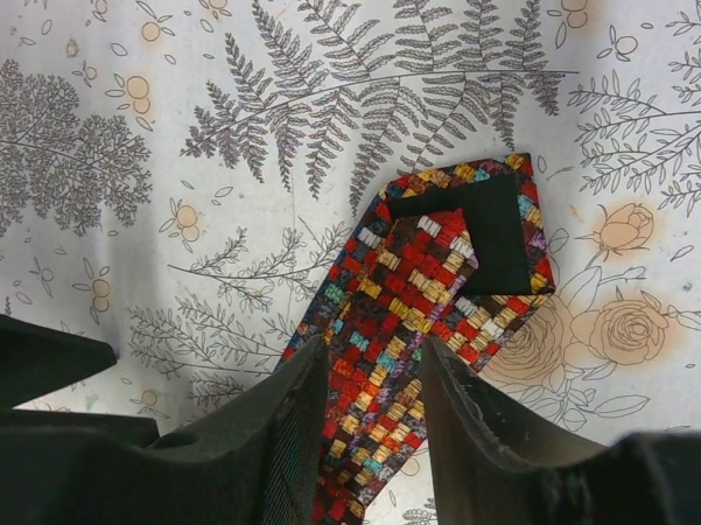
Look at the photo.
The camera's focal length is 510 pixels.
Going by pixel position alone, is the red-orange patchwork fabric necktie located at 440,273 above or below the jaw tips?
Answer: Above.
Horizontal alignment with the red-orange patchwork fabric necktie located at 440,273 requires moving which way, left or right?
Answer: Right.
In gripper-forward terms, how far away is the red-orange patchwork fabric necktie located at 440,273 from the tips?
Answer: 1.7 in.
